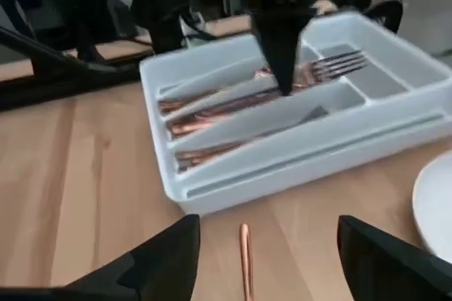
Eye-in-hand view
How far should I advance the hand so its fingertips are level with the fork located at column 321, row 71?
14.1 inches
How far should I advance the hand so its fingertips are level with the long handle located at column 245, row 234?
7.0 inches
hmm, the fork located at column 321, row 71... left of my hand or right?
Right
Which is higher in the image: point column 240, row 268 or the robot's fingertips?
The robot's fingertips
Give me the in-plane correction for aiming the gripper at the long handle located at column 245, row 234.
Left 0.3 inches, down 4.5 inches
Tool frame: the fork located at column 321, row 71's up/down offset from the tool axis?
Up 1.5 inches
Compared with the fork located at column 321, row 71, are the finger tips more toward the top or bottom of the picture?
Bottom
